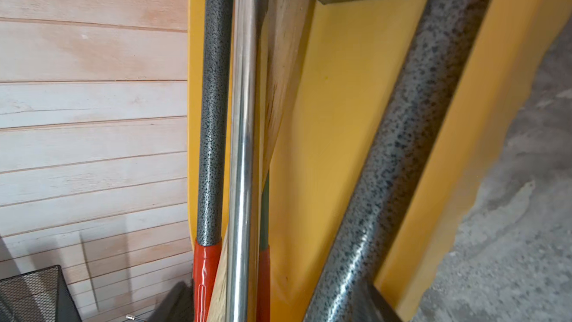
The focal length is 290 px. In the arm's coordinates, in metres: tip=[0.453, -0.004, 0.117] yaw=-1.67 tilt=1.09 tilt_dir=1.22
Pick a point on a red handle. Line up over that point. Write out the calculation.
Red handle: pixel (205, 254)
Where the gripper would land: (360, 262)
Error right in the image ≈ -0.155 m
Error up in the image ≈ -0.085 m (as if seen from straight overhead; perspective puts the point's pixel above the landing spot)
Image right, in the arm's axes = (cos(yaw), sin(yaw)) = (cos(-1.67), sin(-1.67)) = (-0.099, -0.995)
Image up, in the arm's axes = (-sin(yaw), cos(yaw)) = (0.995, -0.099)
Move = error right · image right + error up · image up = -0.155 · (-0.099, -0.995) + (-0.085) · (0.995, -0.099) = (-0.069, 0.163) m
Target = tip + move = (0.453, -0.004) + (-0.069, 0.163) = (0.384, 0.159) m
Length of the move = √((-0.069)² + 0.163²) = 0.177 m
Already lined up (within 0.02 m)? 0.177 ≥ 0.02, so no
